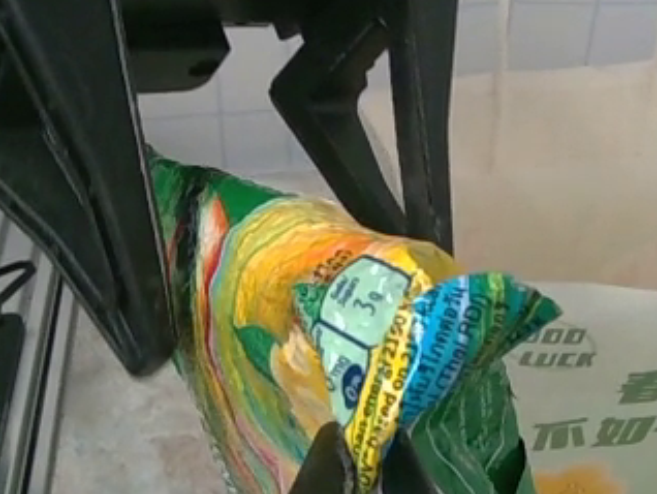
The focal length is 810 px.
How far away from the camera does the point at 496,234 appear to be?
0.398m

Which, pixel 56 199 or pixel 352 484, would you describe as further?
pixel 56 199

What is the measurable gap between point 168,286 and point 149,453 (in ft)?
1.326

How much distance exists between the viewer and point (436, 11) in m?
0.177

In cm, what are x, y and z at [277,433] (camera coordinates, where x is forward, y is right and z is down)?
(11.5, -0.7, 2.5)

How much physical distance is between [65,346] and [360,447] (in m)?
0.536

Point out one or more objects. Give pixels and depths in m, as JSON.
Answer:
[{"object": "packet", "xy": [296, 395], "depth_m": 0.102}]

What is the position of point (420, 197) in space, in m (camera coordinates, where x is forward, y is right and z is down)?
(0.177, 0.020, -0.011)

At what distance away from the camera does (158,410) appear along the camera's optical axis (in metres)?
0.540

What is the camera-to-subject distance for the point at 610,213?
40.9 centimetres

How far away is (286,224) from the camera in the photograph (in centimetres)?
11.1

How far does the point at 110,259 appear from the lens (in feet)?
0.458

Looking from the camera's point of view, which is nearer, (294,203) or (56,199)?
(294,203)

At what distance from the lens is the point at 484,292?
80 mm

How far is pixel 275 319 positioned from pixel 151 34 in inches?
4.25

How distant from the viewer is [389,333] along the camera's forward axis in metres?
0.082

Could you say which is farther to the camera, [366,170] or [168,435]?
[168,435]
